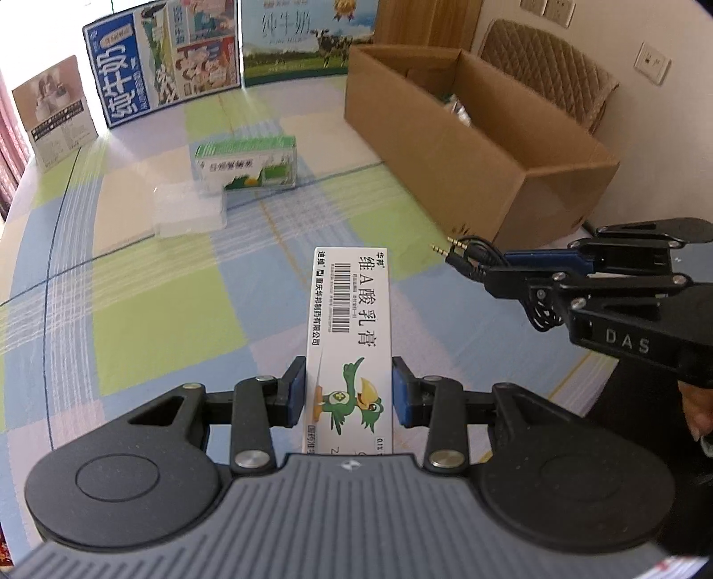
Q1. How far away does the point at column 562, row 205 sit from the point where this was shot? Roughly is fine. Say it as you would aloud.
A1. twenty-nine centimetres

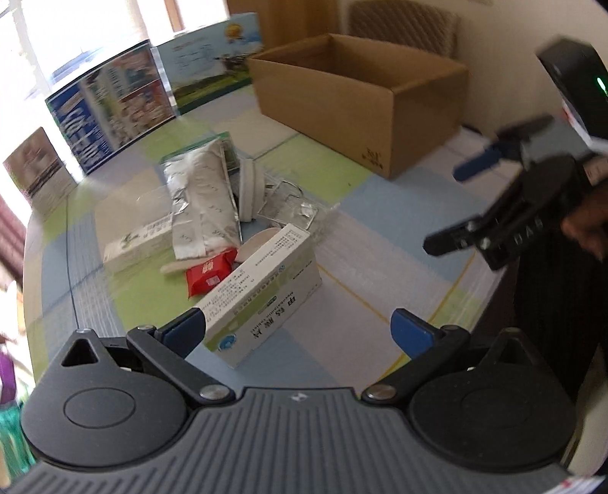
Q2. How far away does the point at column 213, row 279 sit from the point where this was shot? Roughly is fine. Say it as you would aloud.
A2. twenty-eight centimetres

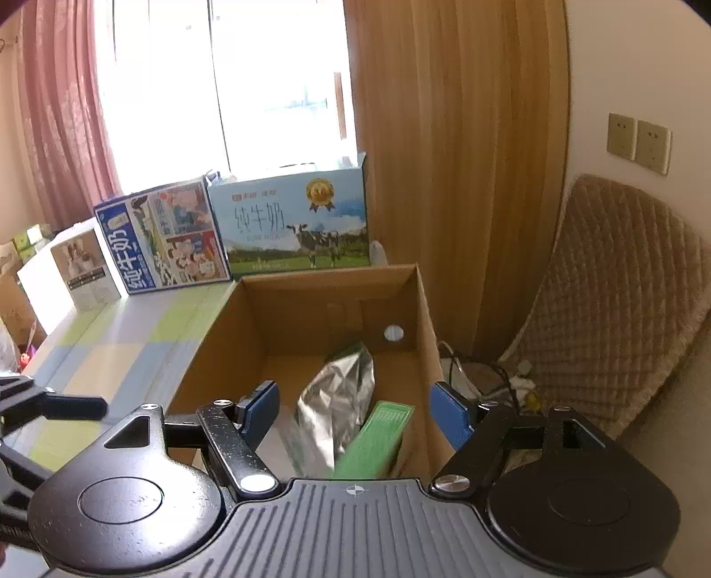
Q3. How far away does the point at column 376, row 33 sit from the point where this was shot? Roughly is fine. Say it as you would aloud.
A3. forty-six centimetres

